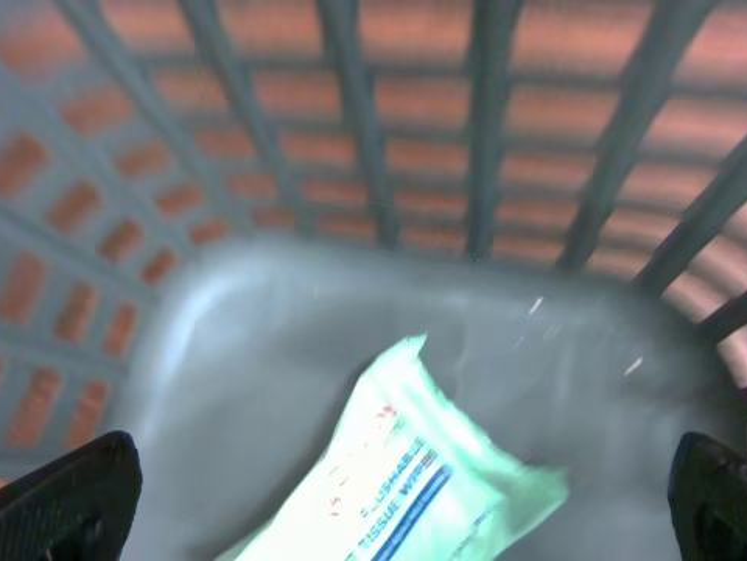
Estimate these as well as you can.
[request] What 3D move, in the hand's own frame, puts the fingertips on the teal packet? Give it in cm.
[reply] 0.7 cm to the right, then 7.8 cm down, then 6.2 cm forward
